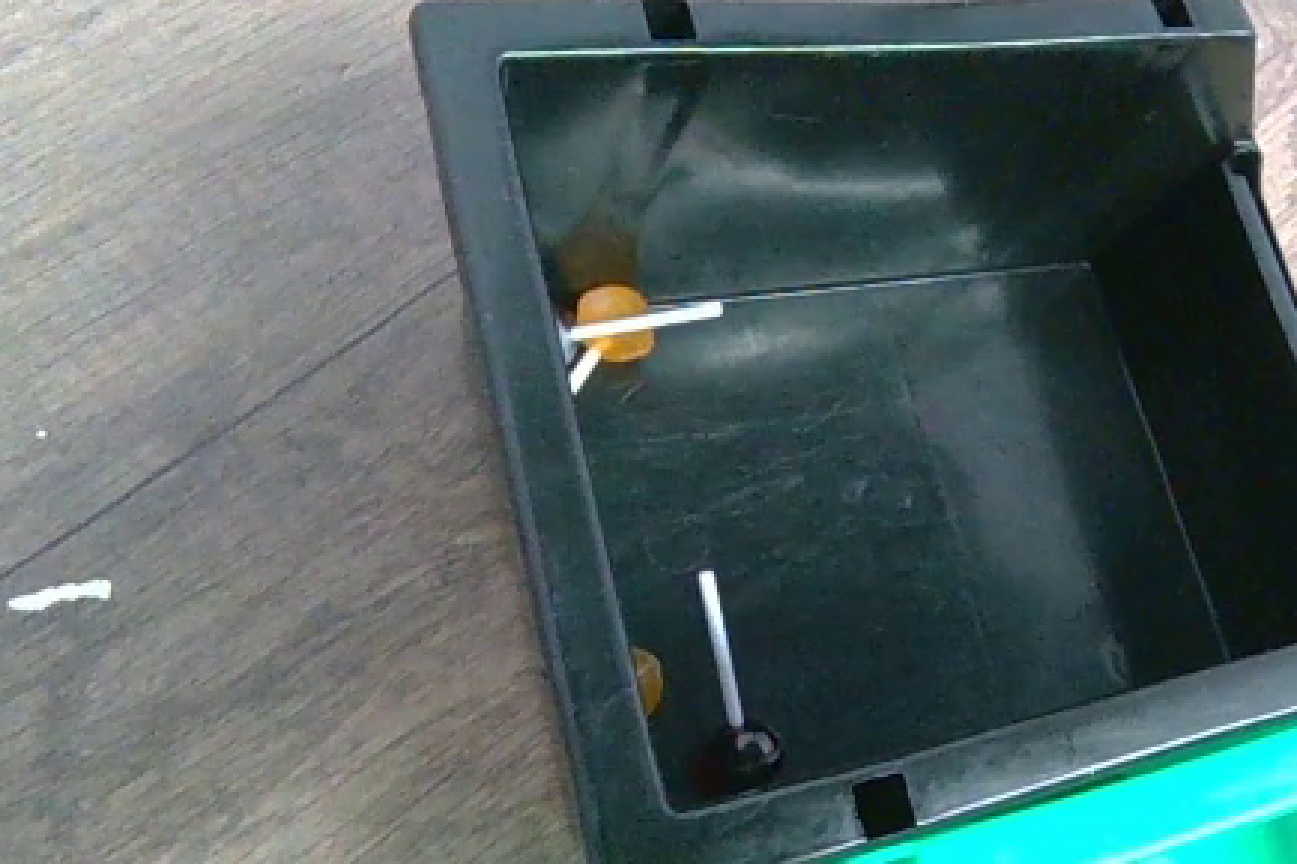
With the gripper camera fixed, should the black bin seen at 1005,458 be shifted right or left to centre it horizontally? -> left
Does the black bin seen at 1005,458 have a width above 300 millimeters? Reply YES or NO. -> NO
